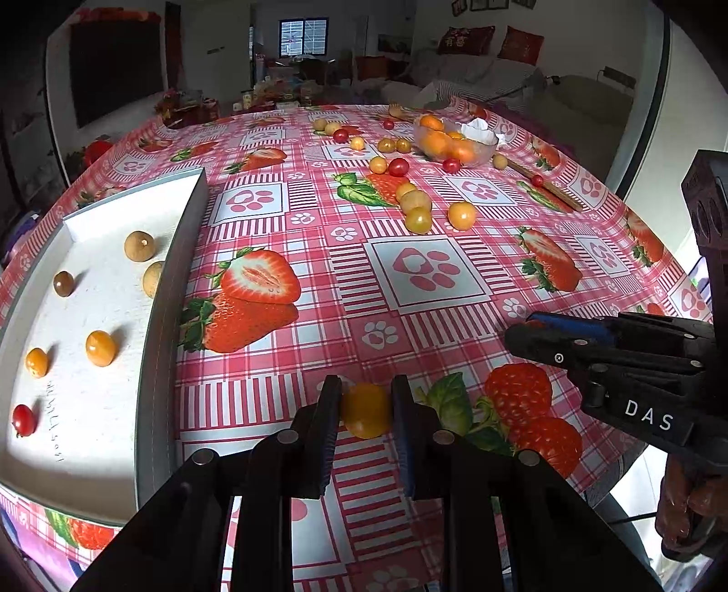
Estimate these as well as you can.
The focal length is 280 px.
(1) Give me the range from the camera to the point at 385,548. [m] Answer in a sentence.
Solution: In this image, the depth of the point at 385,548 is roughly 0.083 m.
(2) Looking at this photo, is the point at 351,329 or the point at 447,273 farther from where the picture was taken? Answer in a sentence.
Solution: When the point at 351,329 and the point at 447,273 are compared by camera distance, the farther is the point at 447,273.
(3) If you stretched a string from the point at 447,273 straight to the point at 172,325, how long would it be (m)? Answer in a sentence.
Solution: The distance of the point at 447,273 from the point at 172,325 is about 0.180 m.
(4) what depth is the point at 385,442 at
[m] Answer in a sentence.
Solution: Looking through the camera, the point at 385,442 is about 0.116 m away.
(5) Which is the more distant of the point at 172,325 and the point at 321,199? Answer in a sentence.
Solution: Checking the point at 172,325 against the point at 321,199, the farther from the camera turns out to be the point at 321,199.
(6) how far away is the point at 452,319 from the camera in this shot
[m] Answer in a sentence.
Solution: In camera coordinates, the point at 452,319 has a depth of 0.163 m.
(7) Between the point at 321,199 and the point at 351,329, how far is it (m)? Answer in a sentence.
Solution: The real-world distance between the point at 351,329 and the point at 321,199 is approximately 0.148 m.
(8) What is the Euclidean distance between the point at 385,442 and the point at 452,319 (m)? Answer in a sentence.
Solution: From the point at 385,442 to the point at 452,319 it is 0.083 m.
